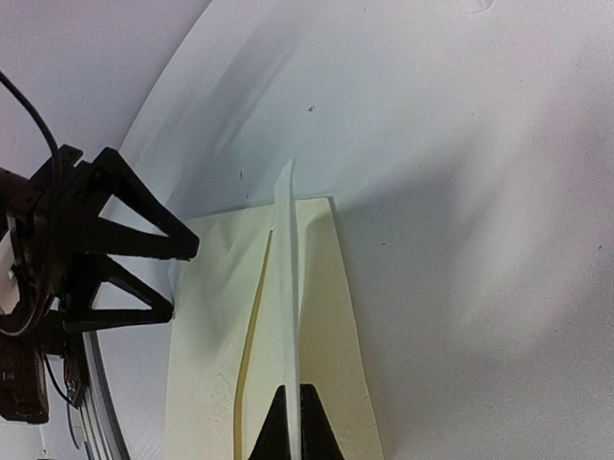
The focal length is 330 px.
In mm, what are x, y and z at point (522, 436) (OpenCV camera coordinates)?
(75, 69, 79)

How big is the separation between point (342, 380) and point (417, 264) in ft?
0.19

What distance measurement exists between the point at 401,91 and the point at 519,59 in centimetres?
6.0

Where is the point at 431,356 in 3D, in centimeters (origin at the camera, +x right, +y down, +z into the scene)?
(4.8, 4.6, 10.9)

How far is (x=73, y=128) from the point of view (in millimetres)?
389

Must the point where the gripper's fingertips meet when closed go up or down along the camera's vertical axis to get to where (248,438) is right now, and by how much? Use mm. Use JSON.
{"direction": "down", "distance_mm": 59}

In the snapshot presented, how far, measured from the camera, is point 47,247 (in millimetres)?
131

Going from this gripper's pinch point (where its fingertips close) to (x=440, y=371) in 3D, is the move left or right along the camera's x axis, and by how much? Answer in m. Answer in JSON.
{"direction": "right", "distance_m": 0.052}

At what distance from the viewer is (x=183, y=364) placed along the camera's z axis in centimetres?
20.3

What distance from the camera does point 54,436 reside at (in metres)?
0.43

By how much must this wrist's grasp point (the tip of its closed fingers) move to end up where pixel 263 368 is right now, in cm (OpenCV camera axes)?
(-1.8, 1.8, 6.4)

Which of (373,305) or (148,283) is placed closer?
(373,305)

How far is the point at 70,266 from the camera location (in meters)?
0.20

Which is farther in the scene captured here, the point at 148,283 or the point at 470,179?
the point at 148,283

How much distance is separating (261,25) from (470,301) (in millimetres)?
276

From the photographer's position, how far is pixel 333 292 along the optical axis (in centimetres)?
14.3

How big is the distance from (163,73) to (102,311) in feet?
1.17

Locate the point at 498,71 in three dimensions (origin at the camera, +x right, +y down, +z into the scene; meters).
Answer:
(0.087, -0.070, 0.115)

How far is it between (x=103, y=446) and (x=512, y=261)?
384 millimetres

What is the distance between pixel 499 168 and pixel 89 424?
0.44 m

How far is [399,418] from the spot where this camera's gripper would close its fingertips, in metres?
0.05

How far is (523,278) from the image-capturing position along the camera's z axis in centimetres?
9.5

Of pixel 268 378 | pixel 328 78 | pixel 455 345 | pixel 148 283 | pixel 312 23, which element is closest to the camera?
pixel 455 345

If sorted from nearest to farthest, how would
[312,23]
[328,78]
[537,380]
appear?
[537,380]
[328,78]
[312,23]

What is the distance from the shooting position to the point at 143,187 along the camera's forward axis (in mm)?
172

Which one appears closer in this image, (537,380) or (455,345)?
(537,380)

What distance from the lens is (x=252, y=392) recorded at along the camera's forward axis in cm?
15.8
